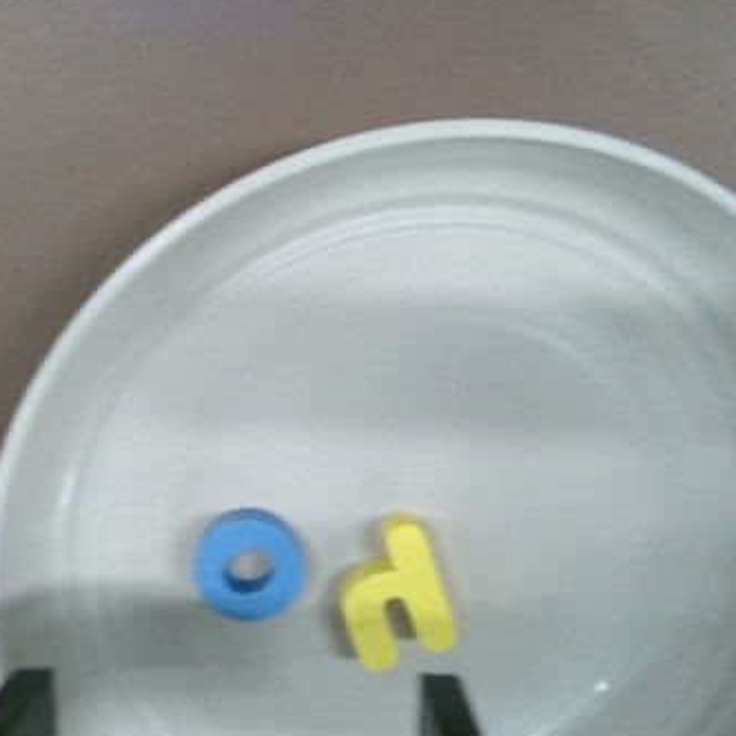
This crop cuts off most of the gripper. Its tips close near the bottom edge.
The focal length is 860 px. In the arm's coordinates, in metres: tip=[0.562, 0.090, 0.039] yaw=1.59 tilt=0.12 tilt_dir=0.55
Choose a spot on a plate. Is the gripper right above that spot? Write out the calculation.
Plate: pixel (650, 311)
Where the gripper would land: (240, 627)
Error right in the image: about 0.092 m
Error up in the image: about 0.071 m
Image right, in the arm's axes = (cos(yaw), sin(yaw)) = (cos(1.59), sin(1.59)) = (-0.019, 1.000)
Image up, in the arm's axes = (-sin(yaw), cos(yaw)) = (-1.000, -0.019)
Move = error right * image right + error up * image up = 0.092 * (-0.019, 1.000) + 0.071 * (-1.000, -0.019) = (-0.073, 0.091) m
New position = tip + move = (0.562, 0.090) + (-0.073, 0.091) = (0.489, 0.181) m
Length of the move = sqrt((-0.073)^2 + 0.091^2) = 0.117 m
Lined up (within 0.02 m)? 0.117 >= 0.02, so no
